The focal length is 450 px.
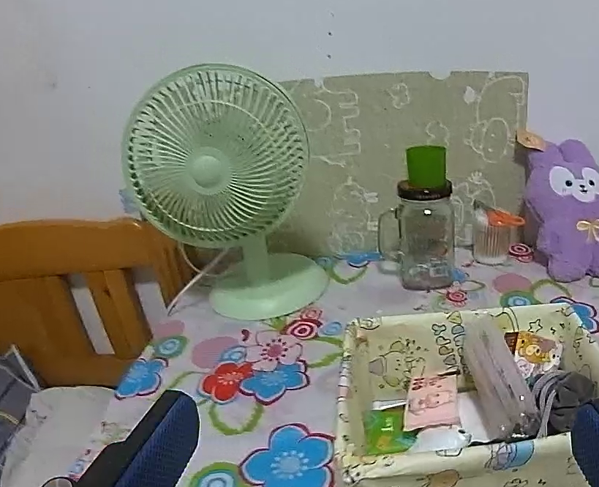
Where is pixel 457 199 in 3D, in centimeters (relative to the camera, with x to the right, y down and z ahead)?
(24.6, -7.1, 67.4)

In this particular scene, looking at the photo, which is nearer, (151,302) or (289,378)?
(289,378)

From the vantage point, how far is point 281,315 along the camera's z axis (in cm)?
57.8

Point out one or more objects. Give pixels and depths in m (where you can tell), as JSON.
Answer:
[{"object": "pink cartoon card", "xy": [435, 402], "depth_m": 0.300}, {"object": "clear plastic pack", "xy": [497, 377]}, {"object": "green desk fan", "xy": [223, 194], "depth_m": 0.476}, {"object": "green packet", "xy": [387, 423], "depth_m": 0.319}]

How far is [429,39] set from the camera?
589 mm

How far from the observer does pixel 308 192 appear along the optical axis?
704 mm

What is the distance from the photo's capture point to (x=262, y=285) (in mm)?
618

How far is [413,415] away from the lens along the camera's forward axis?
0.964 ft

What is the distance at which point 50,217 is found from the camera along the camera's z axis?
0.773m

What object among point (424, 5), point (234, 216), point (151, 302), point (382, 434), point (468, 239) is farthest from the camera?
point (151, 302)

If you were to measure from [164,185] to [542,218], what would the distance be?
0.502 meters

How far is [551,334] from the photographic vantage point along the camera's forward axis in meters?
0.335

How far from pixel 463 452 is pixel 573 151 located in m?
0.553

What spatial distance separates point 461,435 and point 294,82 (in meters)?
0.538

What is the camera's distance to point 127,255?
0.743 metres

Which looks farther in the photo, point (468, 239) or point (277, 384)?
point (468, 239)

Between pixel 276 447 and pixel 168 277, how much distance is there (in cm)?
43.9

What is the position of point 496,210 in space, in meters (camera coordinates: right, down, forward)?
(0.281, -0.050, 0.603)
